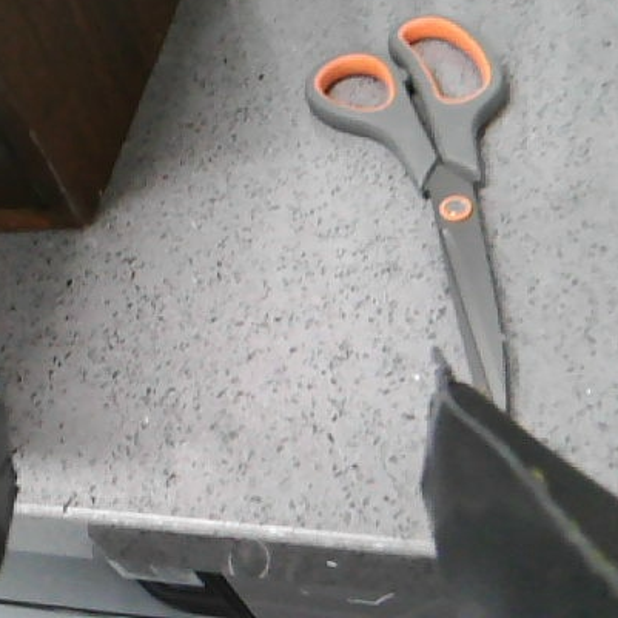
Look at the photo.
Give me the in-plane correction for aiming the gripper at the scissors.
Right: 86 millimetres, then up: 4 millimetres.
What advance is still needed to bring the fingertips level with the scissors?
194 millimetres.
